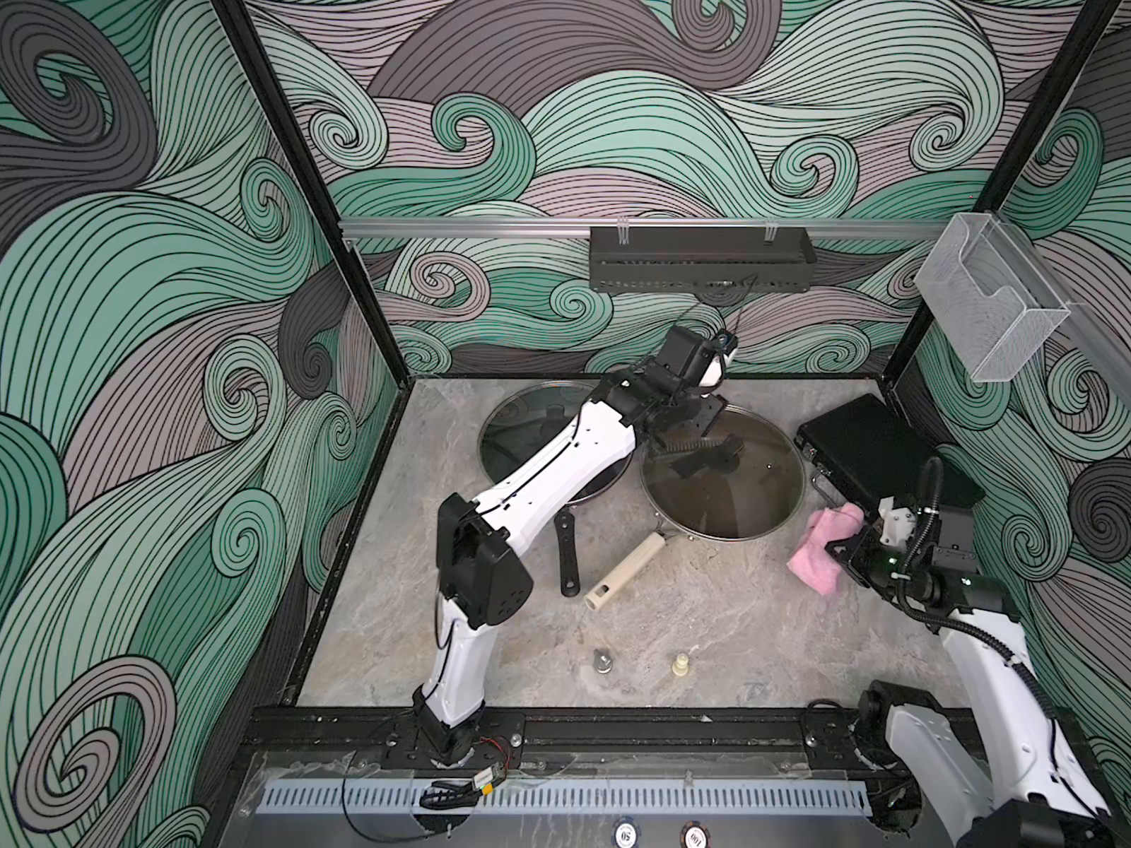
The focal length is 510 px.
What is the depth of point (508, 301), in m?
1.126
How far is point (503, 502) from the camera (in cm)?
50.4
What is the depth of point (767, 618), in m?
0.869
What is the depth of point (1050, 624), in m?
0.819
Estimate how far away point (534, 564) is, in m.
0.932
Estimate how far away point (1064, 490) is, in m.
0.797
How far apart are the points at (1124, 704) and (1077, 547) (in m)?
0.210
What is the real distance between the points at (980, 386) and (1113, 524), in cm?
33.4
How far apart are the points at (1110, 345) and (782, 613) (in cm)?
61.0
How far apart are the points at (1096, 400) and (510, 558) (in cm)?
84.2
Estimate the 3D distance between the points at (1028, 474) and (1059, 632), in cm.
24.8
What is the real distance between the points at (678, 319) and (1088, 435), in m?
0.741
